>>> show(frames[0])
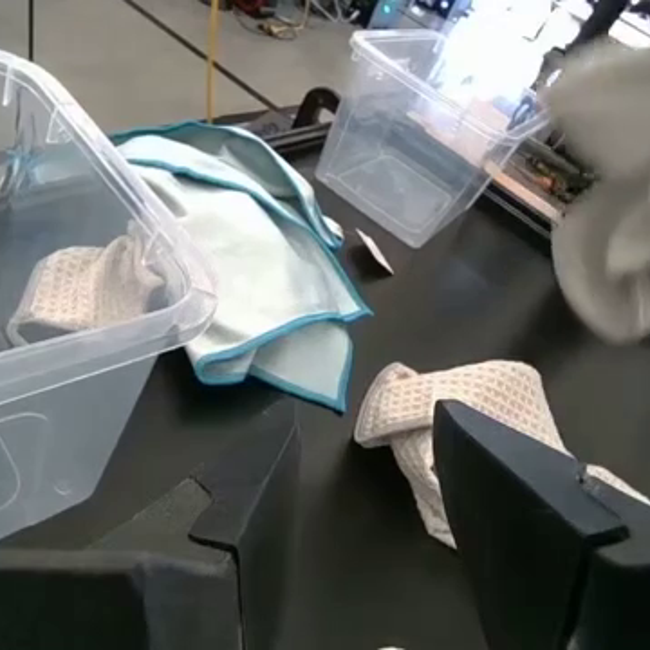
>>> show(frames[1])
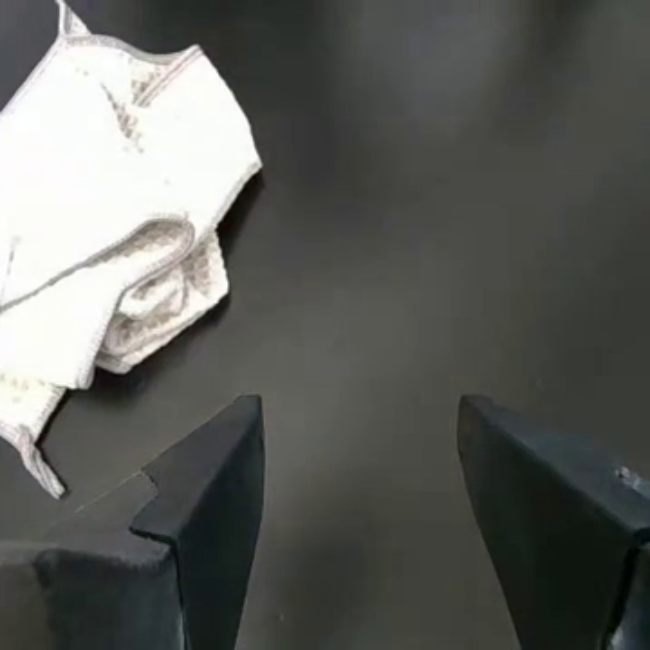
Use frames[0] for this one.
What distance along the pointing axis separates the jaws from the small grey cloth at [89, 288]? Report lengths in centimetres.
approx. 17.0 cm
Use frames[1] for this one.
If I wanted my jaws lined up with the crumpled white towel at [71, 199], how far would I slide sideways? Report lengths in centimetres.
left 12.2 cm
